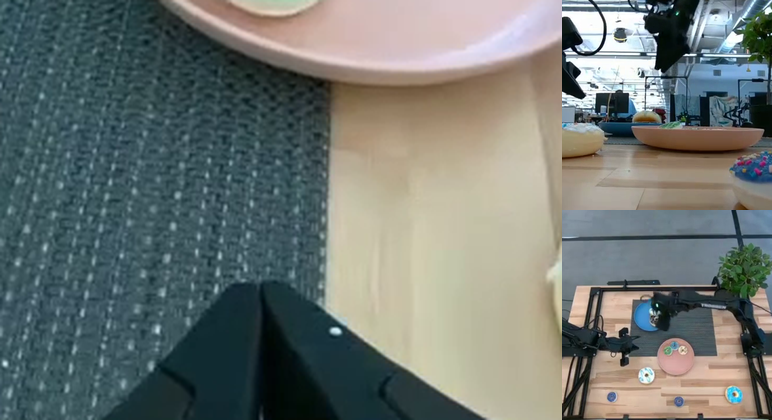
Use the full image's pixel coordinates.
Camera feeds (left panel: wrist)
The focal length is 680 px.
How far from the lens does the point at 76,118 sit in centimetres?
19.6

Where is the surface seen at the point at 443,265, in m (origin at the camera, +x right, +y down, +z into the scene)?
(0.043, 0.015, 0.189)

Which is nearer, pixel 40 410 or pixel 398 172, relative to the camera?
pixel 40 410

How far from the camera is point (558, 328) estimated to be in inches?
7.30

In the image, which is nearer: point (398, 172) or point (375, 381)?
point (375, 381)

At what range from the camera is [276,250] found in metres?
0.183

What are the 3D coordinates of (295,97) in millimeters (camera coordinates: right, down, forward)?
(4, -35, 212)

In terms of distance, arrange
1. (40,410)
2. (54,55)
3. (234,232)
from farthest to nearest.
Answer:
(54,55)
(234,232)
(40,410)

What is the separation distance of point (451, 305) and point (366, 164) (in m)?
0.047

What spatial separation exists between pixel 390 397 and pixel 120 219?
0.413ft

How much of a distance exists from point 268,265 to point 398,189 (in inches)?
1.83

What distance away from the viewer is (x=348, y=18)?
0.224m

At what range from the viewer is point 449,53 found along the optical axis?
0.222 m

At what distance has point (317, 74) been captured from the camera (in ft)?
0.655

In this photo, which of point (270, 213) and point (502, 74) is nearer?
point (270, 213)

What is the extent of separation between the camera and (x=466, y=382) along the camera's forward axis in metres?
0.174

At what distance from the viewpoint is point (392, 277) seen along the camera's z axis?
7.29 inches

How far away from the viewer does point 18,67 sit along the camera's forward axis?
20.2 cm

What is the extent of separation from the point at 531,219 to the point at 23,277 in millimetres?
141

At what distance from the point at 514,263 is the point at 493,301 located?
1.4 centimetres

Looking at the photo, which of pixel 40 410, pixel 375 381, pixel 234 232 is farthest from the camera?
pixel 234 232

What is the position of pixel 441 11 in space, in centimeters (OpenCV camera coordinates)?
(5.1, -6.5, 22.9)
